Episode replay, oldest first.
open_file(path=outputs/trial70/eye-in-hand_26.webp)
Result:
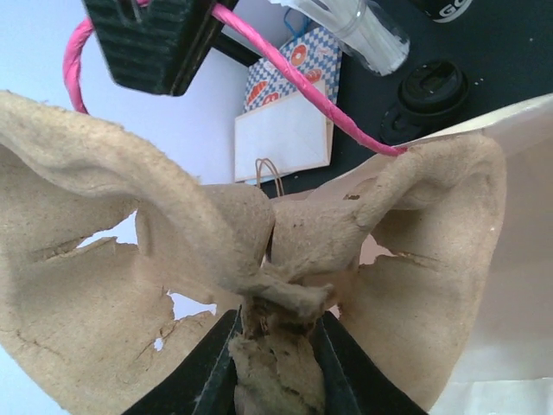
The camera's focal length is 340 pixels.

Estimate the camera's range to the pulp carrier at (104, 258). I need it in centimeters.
12.3 centimetres
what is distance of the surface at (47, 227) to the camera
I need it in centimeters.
10.5 centimetres
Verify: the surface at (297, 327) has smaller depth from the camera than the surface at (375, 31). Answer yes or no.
yes
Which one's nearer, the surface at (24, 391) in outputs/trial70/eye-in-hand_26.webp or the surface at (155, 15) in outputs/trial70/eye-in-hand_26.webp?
the surface at (155, 15) in outputs/trial70/eye-in-hand_26.webp
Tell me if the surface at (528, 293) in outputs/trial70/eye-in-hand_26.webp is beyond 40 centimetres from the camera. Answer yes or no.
no
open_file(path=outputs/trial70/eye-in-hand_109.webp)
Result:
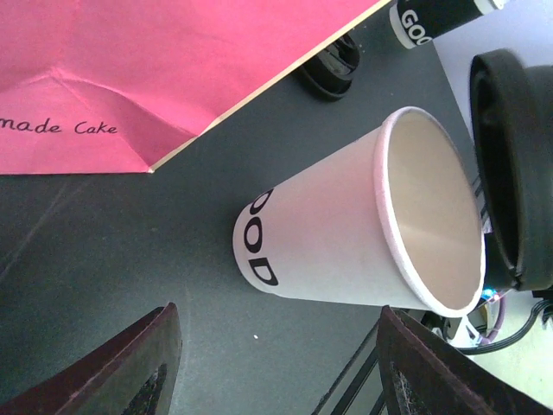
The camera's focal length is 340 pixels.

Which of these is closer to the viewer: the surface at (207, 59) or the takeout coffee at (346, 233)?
the surface at (207, 59)
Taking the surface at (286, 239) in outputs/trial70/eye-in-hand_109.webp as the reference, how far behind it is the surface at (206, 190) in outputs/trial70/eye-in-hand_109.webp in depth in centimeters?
3.8 centimetres
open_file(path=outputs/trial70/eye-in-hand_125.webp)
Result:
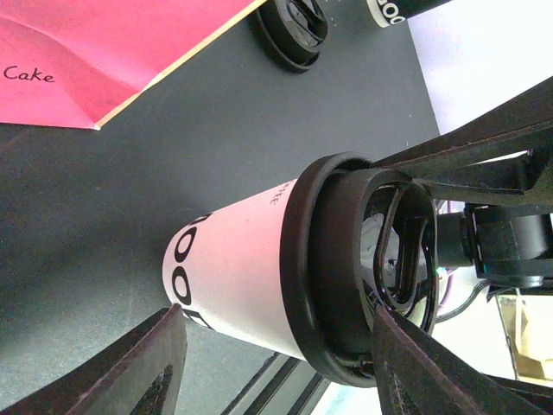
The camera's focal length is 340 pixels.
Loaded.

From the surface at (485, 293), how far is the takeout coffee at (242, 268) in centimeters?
69.0 centimetres
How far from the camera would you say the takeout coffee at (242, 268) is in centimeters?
12.2 centimetres
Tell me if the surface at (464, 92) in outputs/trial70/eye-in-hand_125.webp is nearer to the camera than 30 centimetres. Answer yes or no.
no
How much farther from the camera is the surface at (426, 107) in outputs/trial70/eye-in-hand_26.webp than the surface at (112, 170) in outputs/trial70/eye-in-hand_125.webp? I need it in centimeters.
24.9 centimetres
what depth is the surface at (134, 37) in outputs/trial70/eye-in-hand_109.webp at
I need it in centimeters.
9.4 centimetres
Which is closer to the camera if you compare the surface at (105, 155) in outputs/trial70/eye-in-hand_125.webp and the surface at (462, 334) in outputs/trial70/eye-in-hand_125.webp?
the surface at (105, 155) in outputs/trial70/eye-in-hand_125.webp
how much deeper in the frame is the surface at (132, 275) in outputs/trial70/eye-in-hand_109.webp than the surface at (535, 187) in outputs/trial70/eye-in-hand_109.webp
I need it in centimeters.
6.2 centimetres
